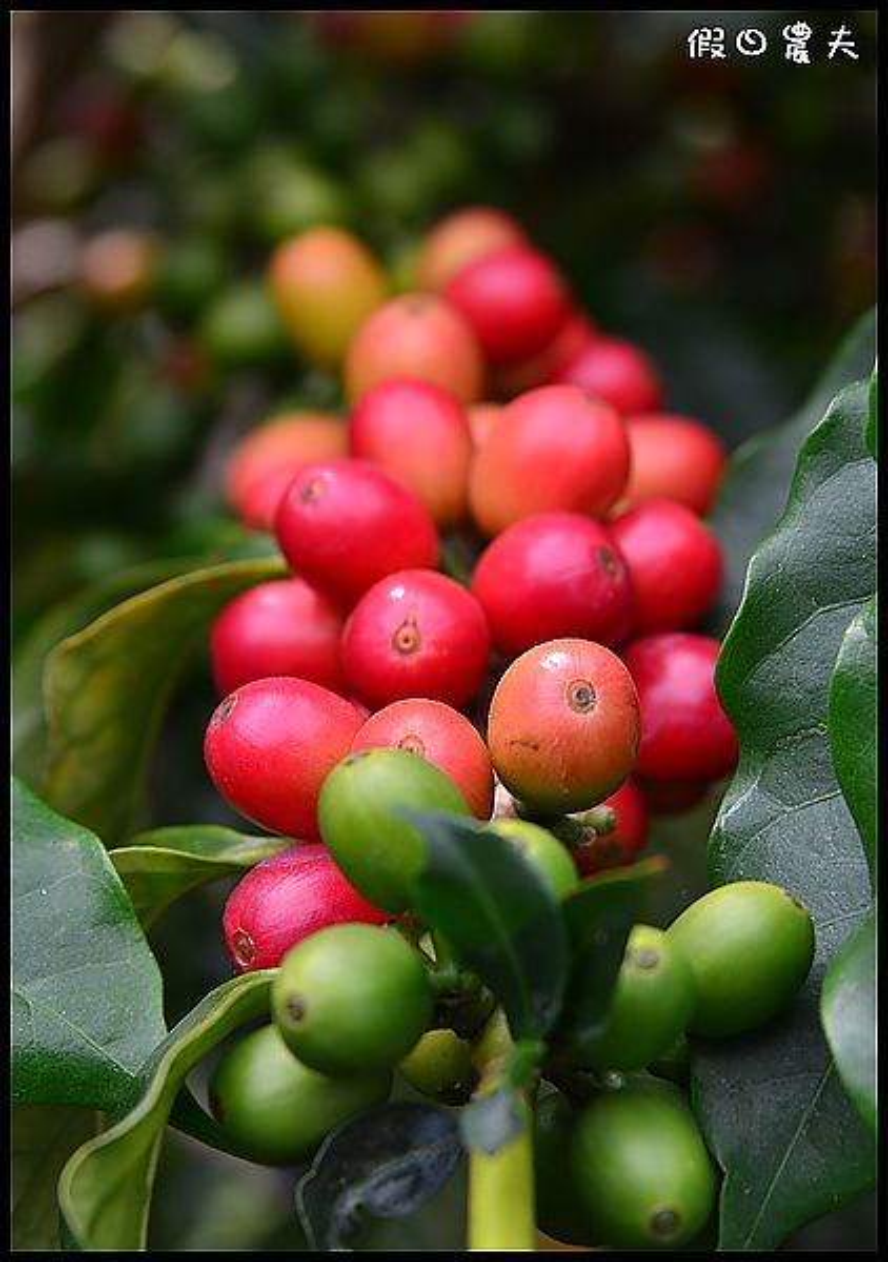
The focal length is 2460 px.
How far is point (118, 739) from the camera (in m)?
0.289
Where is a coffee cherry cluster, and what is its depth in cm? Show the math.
Pixel: (476, 688)
Edges: (442, 226), (560, 1235)
Apparent span = √((560 - 442)² + (1235 - 226)²) = 1016 px
Real span ≈ 10.3 cm
Depth = focal length · real span / apparent span = 2460 · 10.3 / 1016 = 24.9 cm
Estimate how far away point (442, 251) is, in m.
0.356
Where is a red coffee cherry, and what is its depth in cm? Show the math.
Pixel: (564, 724)
Edges: (548, 810), (579, 640)
Apparent span = √((579 - 548)² + (810 - 640)²) = 173 px
Real span ≈ 1.6 cm
Depth = focal length · real span / apparent span = 2460 · 1.6 / 173 = 22.8 cm
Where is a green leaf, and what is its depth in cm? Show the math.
Pixel: (794, 840)
Edges: (769, 1244), (844, 392)
Apparent span = √((844 - 769)² + (1244 - 392)²) = 855 px
Real span ≈ 8.0 cm
Depth = focal length · real span / apparent span = 2460 · 8.0 / 855 = 23.0 cm
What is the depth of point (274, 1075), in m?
0.207
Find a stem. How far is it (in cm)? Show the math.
Pixel: (501, 1166)
Edges: (497, 1010), (506, 1248)
Apparent span = √((506 - 497)² + (1248 - 1010)²) = 238 px
Real span ≈ 1.9 cm
Depth = focal length · real span / apparent span = 2460 · 1.9 / 238 = 19.6 cm
